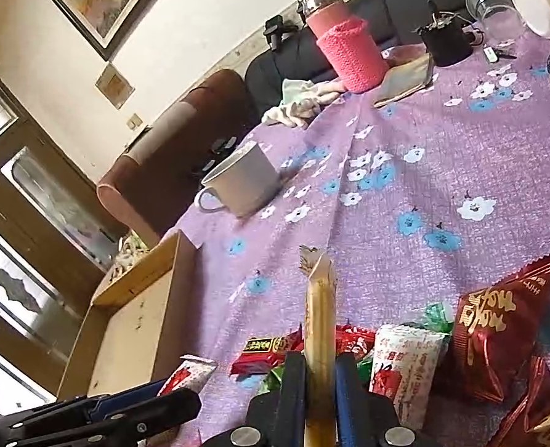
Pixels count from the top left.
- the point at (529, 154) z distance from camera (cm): 21.8
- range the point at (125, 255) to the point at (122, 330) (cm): 229.3
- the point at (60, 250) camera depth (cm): 299.5
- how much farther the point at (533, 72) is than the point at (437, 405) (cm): 14.1
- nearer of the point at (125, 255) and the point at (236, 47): point at (236, 47)
